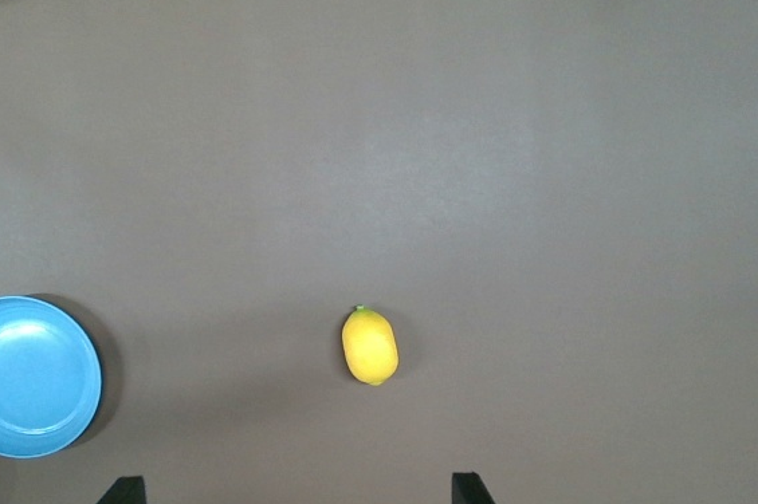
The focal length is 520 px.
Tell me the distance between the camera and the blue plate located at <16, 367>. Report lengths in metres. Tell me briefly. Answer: Somewhere near 0.628 meters.
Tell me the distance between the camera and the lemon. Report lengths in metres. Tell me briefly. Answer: Somewhere near 0.575 meters.
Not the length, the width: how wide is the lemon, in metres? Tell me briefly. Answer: I'd put it at 0.059 meters.
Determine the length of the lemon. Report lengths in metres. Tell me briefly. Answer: Roughly 0.092 meters.
